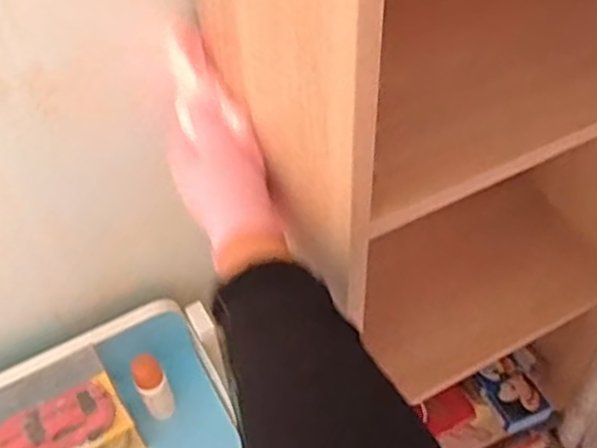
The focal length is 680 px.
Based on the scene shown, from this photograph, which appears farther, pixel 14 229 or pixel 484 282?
pixel 484 282

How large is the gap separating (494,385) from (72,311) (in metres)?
0.572

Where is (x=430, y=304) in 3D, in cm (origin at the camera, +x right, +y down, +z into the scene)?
(14.5, 8.8, 75.1)

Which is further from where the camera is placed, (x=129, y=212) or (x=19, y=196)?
(x=129, y=212)

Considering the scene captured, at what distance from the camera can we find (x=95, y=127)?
1.907 feet

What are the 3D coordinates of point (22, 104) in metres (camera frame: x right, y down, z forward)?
(-0.216, -0.094, 0.532)

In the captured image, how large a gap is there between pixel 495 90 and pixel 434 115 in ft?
0.172

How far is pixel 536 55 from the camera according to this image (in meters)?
0.524

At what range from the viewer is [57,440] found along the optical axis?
0.648m

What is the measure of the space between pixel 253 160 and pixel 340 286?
0.383 feet

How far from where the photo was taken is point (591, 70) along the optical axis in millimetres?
523

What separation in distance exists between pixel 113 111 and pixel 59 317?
0.814 feet

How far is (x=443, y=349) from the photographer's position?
742mm

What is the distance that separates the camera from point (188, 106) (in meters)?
0.549

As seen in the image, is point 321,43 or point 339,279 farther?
point 339,279

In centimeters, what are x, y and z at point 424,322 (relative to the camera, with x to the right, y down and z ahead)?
(13.7, 10.7, 74.6)

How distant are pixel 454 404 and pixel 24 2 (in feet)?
2.465

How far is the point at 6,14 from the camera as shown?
18.69 inches

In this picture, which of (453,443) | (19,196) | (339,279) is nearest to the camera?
(339,279)

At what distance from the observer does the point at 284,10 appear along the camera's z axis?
38.1cm

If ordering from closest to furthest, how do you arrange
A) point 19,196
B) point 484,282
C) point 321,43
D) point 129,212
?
point 321,43 < point 19,196 < point 129,212 < point 484,282

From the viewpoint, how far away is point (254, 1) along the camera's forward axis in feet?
1.367

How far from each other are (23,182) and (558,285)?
55.8cm
